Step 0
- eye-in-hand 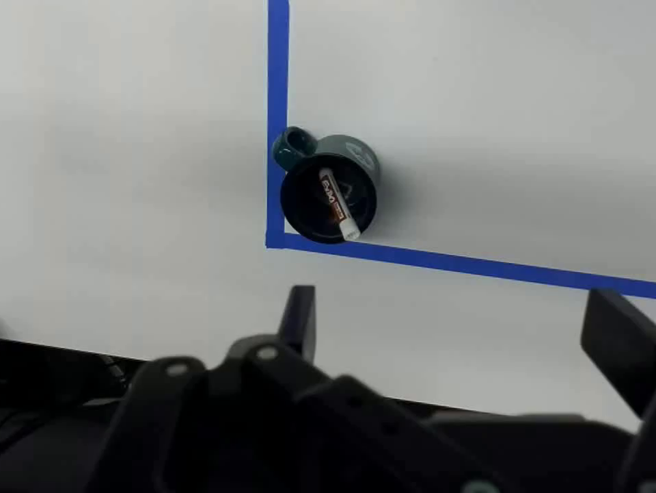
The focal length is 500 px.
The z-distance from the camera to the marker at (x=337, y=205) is 53.8 cm.
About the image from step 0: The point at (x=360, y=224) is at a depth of 53.4 cm.
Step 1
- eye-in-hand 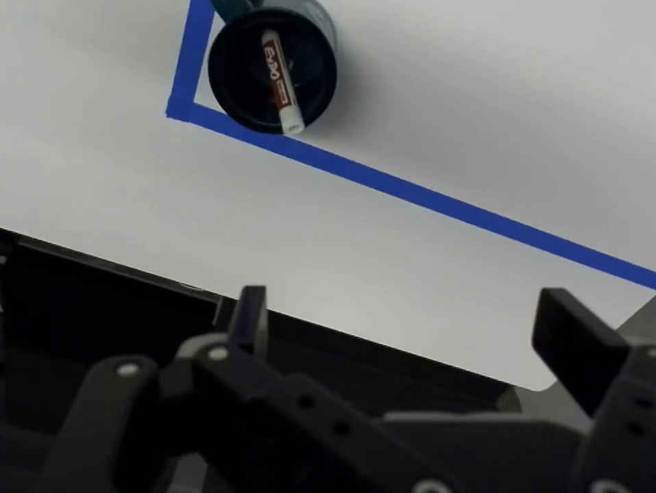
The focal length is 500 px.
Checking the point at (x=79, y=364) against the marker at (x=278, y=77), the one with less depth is the marker at (x=278, y=77).
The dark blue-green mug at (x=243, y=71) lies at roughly 44.0 cm from the camera.
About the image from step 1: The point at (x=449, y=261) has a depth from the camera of 62.9 cm.
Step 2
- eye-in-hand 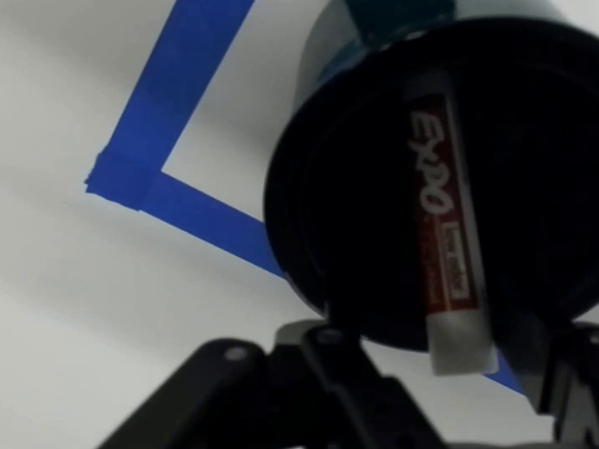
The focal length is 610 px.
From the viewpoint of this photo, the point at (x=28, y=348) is 32.9 cm away.
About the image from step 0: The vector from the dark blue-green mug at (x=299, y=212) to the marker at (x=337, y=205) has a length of 4.7 cm.
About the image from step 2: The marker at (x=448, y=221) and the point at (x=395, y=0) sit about 6.5 cm from each other.
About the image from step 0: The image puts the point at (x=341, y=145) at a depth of 54.2 cm.
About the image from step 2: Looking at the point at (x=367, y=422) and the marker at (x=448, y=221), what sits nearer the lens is the point at (x=367, y=422).
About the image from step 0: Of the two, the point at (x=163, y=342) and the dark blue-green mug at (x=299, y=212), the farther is the point at (x=163, y=342).
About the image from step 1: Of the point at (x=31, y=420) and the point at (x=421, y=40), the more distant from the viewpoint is the point at (x=31, y=420).
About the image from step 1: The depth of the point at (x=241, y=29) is 38.1 cm.
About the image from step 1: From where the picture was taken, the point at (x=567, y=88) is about 49.0 cm away.
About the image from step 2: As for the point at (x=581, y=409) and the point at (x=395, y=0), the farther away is the point at (x=395, y=0).
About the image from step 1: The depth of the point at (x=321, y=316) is 70.2 cm.
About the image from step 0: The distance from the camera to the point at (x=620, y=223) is 57.6 cm.
